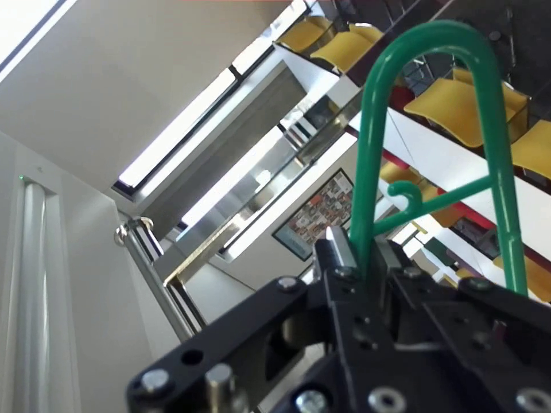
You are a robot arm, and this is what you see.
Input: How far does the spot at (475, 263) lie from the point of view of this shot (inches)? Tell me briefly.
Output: From where the picture was taken, the spot at (475, 263) is about 149.5in away.
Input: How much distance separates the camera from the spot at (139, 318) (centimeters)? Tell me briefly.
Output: The spot at (139, 318) has a depth from the camera of 198.1cm.
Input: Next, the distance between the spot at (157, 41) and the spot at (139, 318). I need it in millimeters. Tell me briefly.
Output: The spot at (157, 41) and the spot at (139, 318) are 2519mm apart.
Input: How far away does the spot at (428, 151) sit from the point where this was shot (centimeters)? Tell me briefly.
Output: The camera is separated from the spot at (428, 151) by 237.2cm.
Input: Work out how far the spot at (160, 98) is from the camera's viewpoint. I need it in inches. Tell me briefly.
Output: The distance from the camera to the spot at (160, 98) is 145.2in.
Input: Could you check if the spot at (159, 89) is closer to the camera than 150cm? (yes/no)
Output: No
